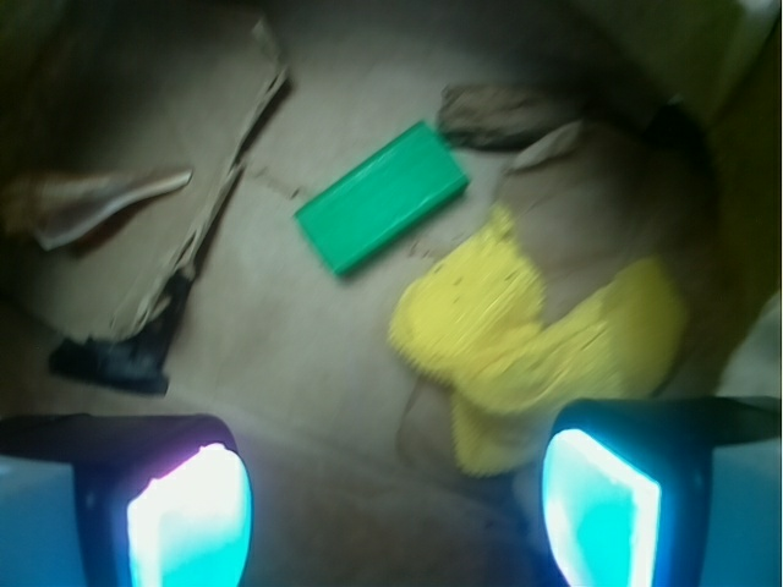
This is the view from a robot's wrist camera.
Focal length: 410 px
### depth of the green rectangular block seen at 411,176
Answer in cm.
Around 14.5cm

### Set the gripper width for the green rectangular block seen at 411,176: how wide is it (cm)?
Around 2.9cm

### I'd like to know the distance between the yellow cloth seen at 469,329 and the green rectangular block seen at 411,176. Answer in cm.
Around 5.8cm

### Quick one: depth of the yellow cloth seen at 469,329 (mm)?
Around 138mm

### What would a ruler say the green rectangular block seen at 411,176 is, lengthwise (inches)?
Around 2.3in

